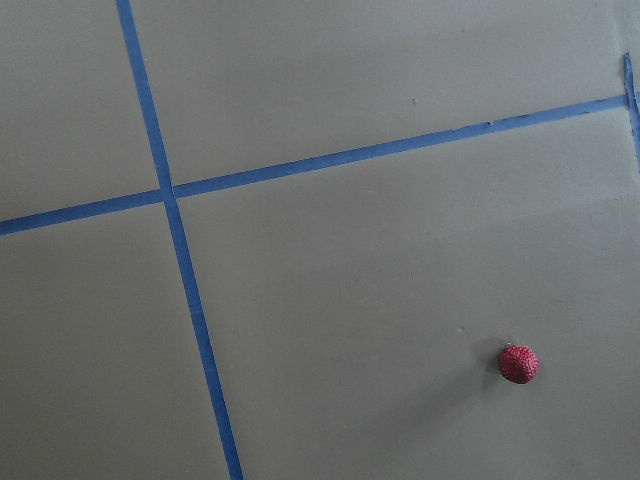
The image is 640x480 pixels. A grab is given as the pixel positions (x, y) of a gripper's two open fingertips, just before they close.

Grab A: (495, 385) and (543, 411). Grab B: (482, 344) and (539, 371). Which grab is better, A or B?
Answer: B

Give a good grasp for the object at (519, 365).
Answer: [[502, 390], [524, 332]]

